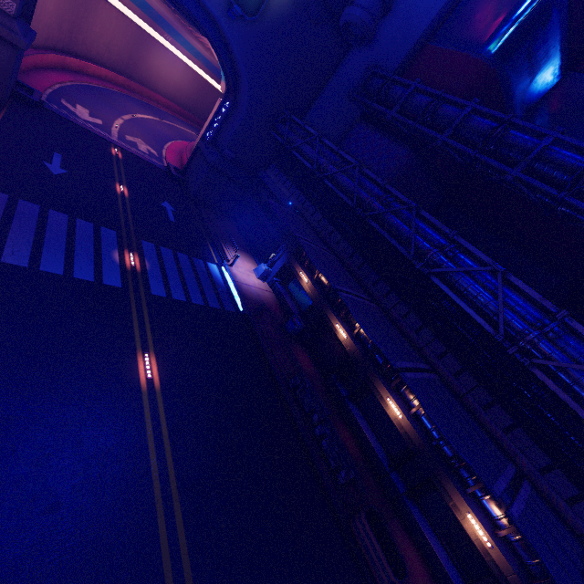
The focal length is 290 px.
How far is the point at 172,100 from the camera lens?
51250 millimetres

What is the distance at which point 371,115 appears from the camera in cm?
2422

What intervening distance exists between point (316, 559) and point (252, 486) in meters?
3.05

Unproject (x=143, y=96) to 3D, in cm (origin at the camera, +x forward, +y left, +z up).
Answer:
(4562, 2317, 3058)

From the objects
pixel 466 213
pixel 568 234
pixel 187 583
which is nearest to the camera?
pixel 187 583

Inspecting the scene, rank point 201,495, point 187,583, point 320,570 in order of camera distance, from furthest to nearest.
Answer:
point 320,570
point 201,495
point 187,583

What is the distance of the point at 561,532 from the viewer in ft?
28.9

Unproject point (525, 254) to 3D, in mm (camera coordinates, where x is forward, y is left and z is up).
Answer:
(21484, -17154, 2786)

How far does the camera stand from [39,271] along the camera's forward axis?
10.9 metres

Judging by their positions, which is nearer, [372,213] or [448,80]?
[372,213]

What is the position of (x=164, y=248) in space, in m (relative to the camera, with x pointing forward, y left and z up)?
(17.59, 7.67, 2.61)

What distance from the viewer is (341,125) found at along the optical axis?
2538cm

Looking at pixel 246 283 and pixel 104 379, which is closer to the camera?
pixel 104 379

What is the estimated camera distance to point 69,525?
21.7 ft

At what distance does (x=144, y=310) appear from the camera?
1287 centimetres

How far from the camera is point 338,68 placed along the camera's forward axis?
2425cm

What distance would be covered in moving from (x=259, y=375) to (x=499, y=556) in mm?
11446

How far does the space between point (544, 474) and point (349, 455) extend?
701cm

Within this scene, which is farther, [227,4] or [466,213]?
[466,213]

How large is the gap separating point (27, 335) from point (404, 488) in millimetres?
16213

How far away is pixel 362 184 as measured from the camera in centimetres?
1833

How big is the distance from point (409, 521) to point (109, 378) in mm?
13889

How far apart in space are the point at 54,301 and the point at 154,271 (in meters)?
5.29
